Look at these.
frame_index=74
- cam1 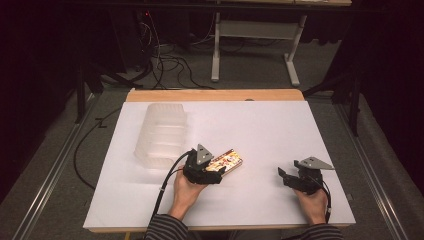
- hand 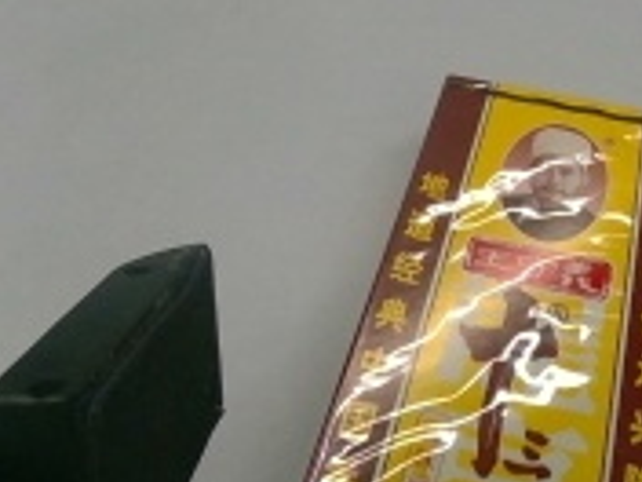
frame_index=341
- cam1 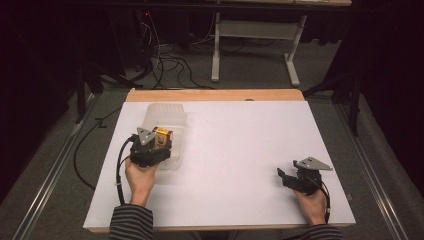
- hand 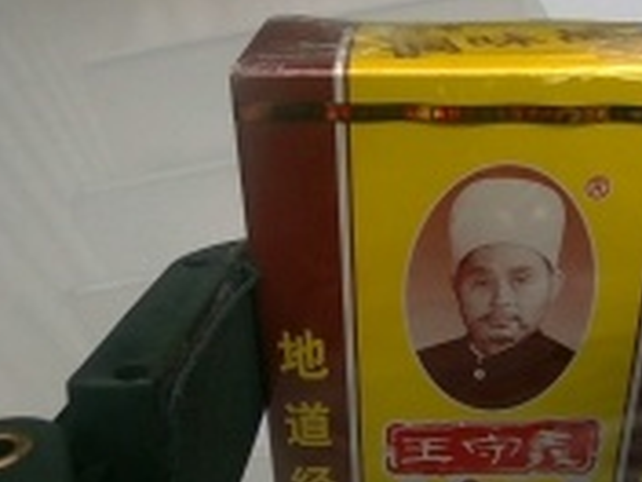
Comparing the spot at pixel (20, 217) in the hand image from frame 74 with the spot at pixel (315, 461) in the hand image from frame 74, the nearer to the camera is the spot at pixel (315, 461) in the hand image from frame 74.
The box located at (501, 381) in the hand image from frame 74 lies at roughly 13.4 cm from the camera.
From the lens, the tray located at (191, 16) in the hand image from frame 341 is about 25.1 cm away.
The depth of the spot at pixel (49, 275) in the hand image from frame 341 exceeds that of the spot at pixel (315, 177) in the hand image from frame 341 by 9.4 cm.
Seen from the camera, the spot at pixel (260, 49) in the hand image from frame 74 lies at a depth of 23.0 cm.
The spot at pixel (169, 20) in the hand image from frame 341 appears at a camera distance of 25.1 cm.
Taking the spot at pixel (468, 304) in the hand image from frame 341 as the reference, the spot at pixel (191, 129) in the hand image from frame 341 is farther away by 15.5 cm.
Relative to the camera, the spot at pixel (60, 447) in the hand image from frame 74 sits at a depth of 6.7 cm.
